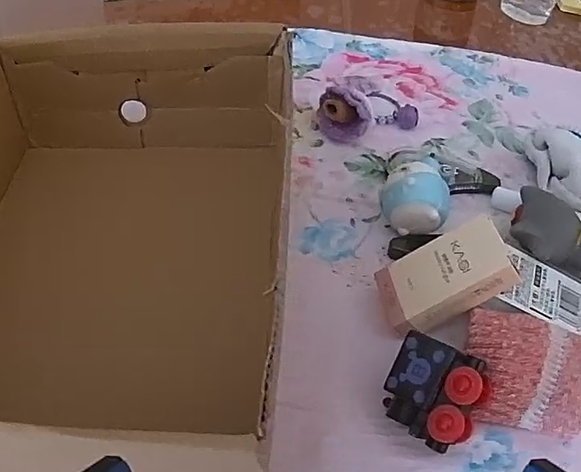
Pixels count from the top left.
which nearer pixel (401, 31) vs pixel (439, 368) ... Pixel (439, 368)
which nearer pixel (38, 196) vs pixel (29, 291) ... Pixel (29, 291)
which nearer pixel (533, 417) vs pixel (372, 259) ... Pixel (533, 417)
pixel (325, 395) z-depth ... 320 mm
